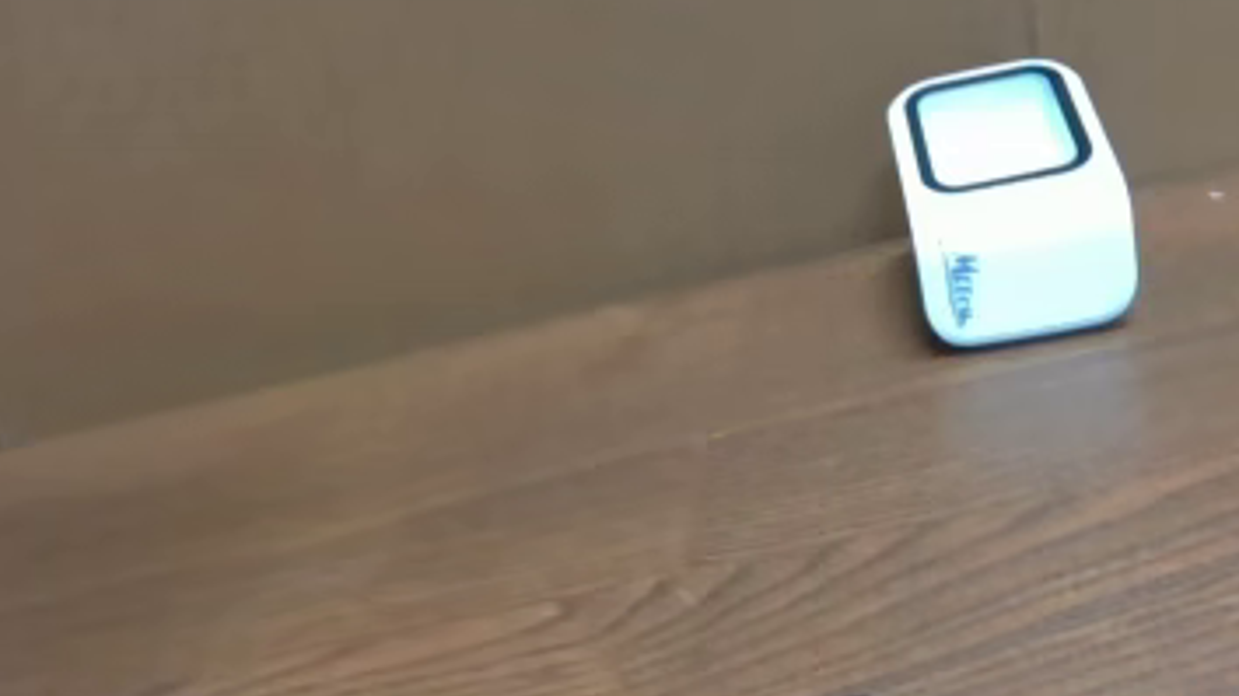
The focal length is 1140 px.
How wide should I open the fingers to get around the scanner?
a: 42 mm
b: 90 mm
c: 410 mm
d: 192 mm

b

